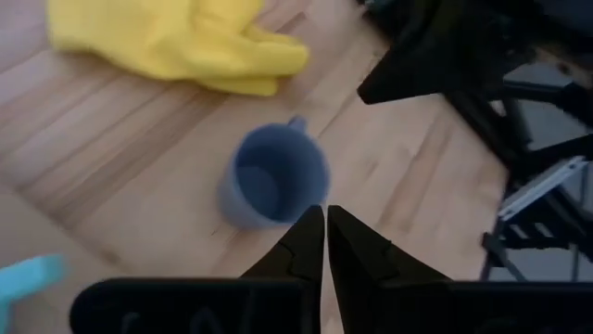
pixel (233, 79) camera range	33.8 centimetres
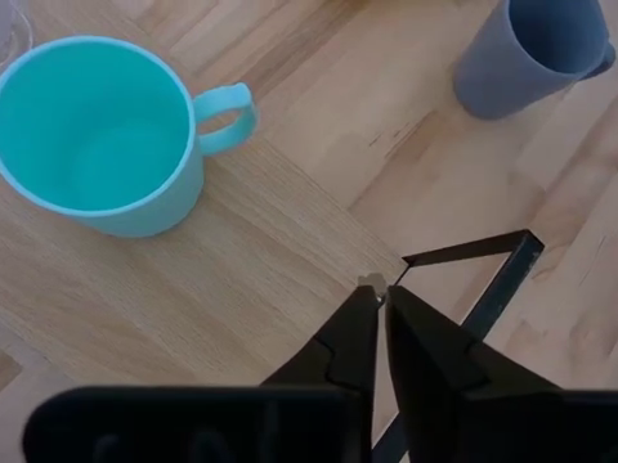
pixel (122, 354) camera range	27.0 centimetres
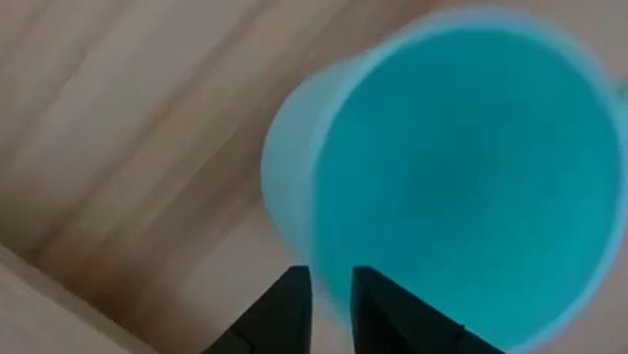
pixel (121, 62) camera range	17.7 centimetres
